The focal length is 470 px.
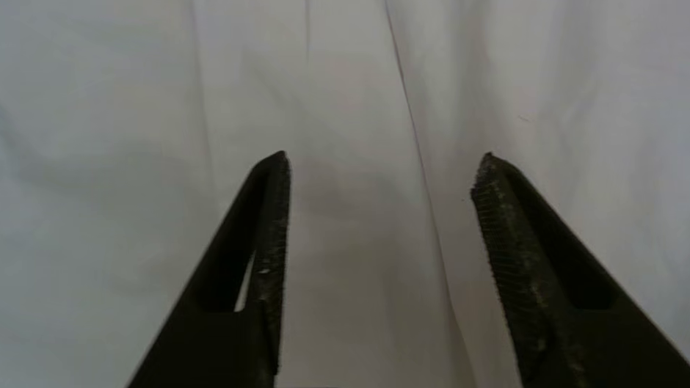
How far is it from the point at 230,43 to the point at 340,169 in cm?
6.0

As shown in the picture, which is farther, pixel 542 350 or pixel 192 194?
pixel 192 194

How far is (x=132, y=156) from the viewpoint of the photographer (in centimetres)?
16.3

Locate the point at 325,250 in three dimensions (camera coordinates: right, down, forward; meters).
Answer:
(-0.007, 0.019, 0.162)

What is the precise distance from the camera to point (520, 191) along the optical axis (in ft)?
0.366

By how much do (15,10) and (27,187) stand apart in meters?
0.065

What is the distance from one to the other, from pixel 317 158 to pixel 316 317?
0.054 metres

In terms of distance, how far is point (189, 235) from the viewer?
162 millimetres

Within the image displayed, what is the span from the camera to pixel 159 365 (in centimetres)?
7.5

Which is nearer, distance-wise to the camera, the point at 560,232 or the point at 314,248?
the point at 560,232

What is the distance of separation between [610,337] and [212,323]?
67 millimetres

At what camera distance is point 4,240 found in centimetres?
15.7

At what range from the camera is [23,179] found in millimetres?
160

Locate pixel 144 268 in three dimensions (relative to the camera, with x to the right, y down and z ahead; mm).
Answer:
(-68, 25, 160)

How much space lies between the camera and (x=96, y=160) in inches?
6.39

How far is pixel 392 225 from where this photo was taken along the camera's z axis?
0.164m

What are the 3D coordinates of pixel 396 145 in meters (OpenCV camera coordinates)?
(0.018, -0.017, 0.166)

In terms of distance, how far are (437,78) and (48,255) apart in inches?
5.69

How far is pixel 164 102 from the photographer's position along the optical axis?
6.57 inches

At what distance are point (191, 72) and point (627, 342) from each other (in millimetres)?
153
